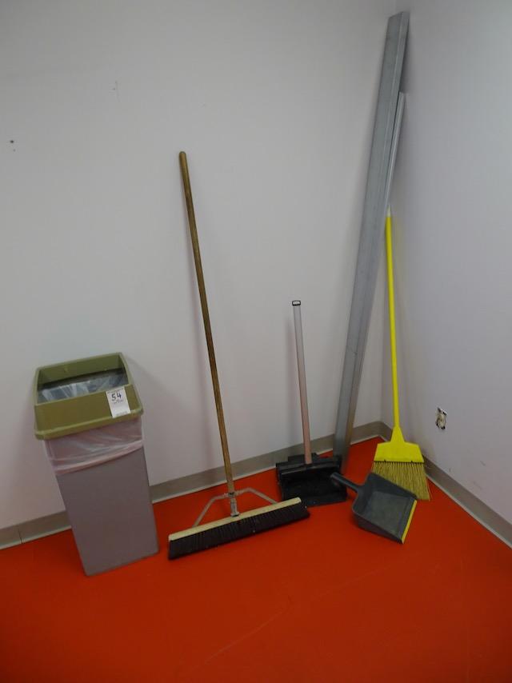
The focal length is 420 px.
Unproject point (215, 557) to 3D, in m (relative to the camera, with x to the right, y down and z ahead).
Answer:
(-0.16, 0.87, 1.70)

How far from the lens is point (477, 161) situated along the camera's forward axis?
1472 mm

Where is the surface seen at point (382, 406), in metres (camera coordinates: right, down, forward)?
(0.70, 0.36, 2.34)

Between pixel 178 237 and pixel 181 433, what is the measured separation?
890 millimetres

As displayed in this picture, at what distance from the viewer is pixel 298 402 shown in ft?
7.03

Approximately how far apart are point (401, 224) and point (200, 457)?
56.2 inches

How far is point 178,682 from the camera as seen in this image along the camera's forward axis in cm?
129

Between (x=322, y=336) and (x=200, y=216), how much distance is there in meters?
0.82

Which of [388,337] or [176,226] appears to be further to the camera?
[388,337]

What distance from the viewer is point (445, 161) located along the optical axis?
5.24ft

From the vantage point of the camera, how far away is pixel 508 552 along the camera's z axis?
63.9 inches

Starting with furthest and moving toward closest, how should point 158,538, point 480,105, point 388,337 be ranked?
point 388,337 > point 158,538 > point 480,105

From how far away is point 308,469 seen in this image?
1.97m

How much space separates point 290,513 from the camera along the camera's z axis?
1.82 m

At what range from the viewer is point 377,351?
7.27 feet

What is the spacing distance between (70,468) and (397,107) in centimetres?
185

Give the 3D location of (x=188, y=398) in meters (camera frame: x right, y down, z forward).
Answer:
(-0.31, 0.26, 1.91)

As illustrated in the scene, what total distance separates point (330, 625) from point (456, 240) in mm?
1456

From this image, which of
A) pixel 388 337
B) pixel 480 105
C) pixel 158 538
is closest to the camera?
pixel 480 105

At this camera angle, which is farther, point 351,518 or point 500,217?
point 351,518

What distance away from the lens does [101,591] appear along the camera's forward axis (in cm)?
159

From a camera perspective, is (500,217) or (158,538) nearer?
(500,217)

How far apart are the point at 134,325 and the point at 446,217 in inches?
51.6
